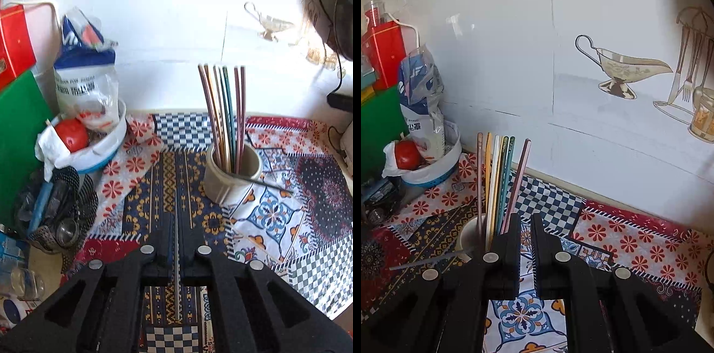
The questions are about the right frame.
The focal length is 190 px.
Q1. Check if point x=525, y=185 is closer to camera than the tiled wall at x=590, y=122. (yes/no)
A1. No

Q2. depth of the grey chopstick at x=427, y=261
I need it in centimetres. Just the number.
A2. 30.4

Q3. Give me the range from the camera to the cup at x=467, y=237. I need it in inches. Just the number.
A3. 10.8

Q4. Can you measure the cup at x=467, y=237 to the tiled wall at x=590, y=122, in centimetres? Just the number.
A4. 26.5

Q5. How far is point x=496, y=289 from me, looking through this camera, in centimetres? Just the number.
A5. 6.6

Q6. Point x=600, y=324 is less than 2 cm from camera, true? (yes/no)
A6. No

